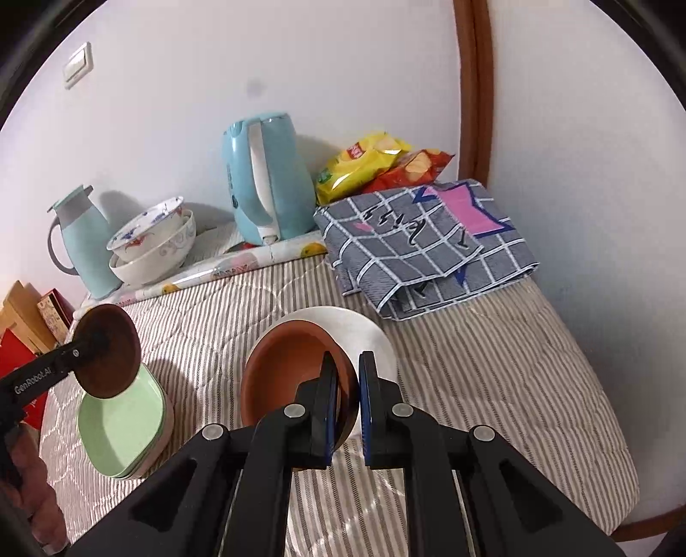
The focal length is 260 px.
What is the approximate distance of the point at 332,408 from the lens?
0.276ft

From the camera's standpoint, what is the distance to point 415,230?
33.5 cm

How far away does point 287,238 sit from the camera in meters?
0.402

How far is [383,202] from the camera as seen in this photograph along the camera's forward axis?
0.342 m

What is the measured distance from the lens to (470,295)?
30.8cm

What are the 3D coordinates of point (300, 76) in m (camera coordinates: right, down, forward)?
(-0.089, -0.395, 0.358)

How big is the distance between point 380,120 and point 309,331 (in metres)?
0.494

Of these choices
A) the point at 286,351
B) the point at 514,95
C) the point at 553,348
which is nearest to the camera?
the point at 286,351

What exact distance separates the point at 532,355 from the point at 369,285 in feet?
0.669

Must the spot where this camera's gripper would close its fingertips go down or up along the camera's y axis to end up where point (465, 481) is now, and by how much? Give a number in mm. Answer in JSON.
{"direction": "down", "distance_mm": 19}

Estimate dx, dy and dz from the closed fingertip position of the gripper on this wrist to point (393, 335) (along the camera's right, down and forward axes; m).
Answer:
(0.048, 0.011, 0.152)

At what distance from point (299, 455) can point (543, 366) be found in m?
0.287

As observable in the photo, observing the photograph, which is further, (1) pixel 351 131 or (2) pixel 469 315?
(1) pixel 351 131

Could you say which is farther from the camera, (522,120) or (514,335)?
(522,120)

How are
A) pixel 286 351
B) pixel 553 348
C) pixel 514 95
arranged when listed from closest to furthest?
pixel 286 351 → pixel 553 348 → pixel 514 95

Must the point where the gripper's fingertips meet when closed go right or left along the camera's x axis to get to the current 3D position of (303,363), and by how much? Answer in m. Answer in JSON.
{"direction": "left", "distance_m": 0.025}

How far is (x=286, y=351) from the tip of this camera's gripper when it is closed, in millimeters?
35

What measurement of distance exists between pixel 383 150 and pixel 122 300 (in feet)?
1.772

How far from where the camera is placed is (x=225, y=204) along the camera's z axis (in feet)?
1.628

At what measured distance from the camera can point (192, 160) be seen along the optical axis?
1.352 feet

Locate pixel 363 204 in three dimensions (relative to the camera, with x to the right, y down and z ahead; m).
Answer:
(0.020, -0.120, 0.346)

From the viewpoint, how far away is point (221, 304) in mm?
345

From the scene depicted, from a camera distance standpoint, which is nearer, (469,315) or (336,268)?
(469,315)

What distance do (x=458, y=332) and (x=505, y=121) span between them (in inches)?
17.35

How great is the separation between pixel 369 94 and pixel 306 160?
0.185m

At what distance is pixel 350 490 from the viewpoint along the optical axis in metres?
0.176

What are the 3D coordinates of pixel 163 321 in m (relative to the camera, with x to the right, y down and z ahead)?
(-0.283, 0.045, 0.332)
